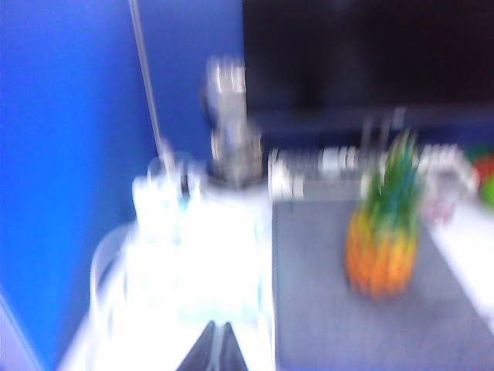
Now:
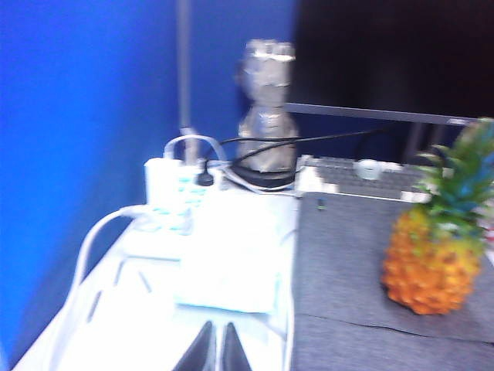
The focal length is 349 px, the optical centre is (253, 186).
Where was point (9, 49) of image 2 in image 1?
[10, 136]
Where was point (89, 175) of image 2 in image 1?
[86, 212]
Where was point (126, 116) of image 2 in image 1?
[108, 149]
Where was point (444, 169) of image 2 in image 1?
[381, 177]
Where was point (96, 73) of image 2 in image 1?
[79, 123]
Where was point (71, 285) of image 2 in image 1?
[87, 306]
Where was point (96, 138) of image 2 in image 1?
[87, 179]
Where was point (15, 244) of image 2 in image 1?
[41, 288]
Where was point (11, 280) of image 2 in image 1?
[42, 317]
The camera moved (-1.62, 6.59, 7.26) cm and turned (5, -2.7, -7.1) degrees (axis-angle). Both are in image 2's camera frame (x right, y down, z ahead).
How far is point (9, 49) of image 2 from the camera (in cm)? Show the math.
Match in image 1: (10, 136)
Lens distortion: small
Corrected for the turn = (10, 136) rotated by (-5, 2.7, 7.1) degrees = (42, 140)
Shift in y = 140 - 49 = 91 px
Pixels from centre = 140 - 186 = -46 px
Depth = (focal length * move down - pixels from centre * move ahead) / shift = (349 * 6.59 - (-46) * 7.26) / 91 = (2299.91 - (-333.96)) / 91 = 2633.87 / 91 = 28.9 cm
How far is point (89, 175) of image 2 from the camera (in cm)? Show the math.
Match in image 1: (86, 212)
Lens distortion: small
Corrected for the turn = (86, 212) rotated by (-5, 2.7, 7.1) degrees = (101, 222)
Shift in y = 222 - 175 = 47 px
Pixels from centre = 222 - 186 = 36 px
Depth = (focal length * move down - pixels from centre * move ahead) / shift = (349 * 6.59 - 36 * 7.26) / 47 = (2299.91 - 261.36) / 47 = 2038.55 / 47 = 43.4 cm
